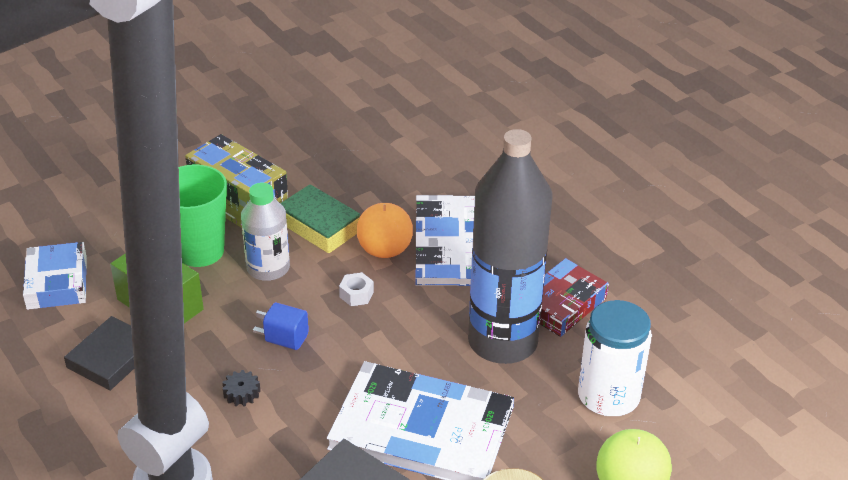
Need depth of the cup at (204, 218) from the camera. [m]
1.63 m
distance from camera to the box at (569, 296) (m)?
1.62 m
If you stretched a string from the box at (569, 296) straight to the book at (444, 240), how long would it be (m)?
0.20 m
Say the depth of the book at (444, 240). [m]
1.72 m
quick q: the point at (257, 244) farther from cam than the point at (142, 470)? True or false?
true
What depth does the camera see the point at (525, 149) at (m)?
1.39 m
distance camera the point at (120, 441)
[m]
1.33 m
